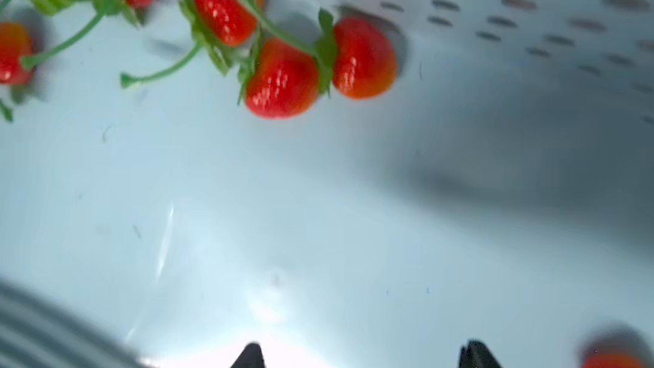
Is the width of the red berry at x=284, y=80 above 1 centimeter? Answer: yep
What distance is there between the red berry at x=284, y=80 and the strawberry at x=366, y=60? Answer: 2.8 centimeters
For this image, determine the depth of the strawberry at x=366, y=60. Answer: 13.5 centimeters
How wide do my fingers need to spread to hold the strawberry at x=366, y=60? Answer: 2.1 centimeters
